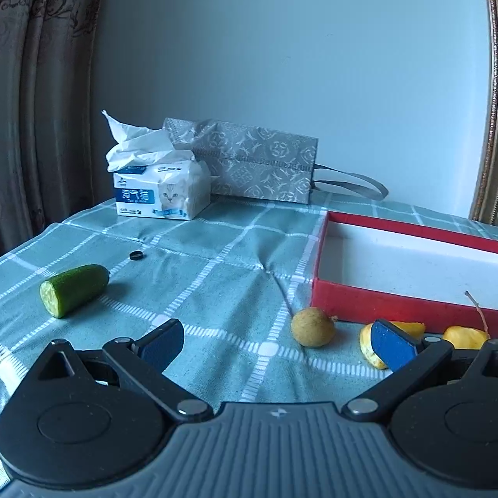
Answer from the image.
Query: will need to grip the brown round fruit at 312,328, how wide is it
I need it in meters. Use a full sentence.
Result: The breadth of the brown round fruit at 312,328 is about 0.029m.
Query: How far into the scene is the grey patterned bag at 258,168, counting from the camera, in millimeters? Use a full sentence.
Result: The grey patterned bag at 258,168 has a depth from the camera of 489mm.
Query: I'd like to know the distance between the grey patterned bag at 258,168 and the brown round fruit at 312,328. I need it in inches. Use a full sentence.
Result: Taking depth into account, the grey patterned bag at 258,168 and the brown round fruit at 312,328 are 14.2in apart.
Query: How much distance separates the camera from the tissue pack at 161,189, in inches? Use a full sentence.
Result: From where the picture was taken, the tissue pack at 161,189 is about 14.8in away.
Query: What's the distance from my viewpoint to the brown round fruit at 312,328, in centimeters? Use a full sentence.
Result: The distance from the camera to the brown round fruit at 312,328 is 19.2cm.
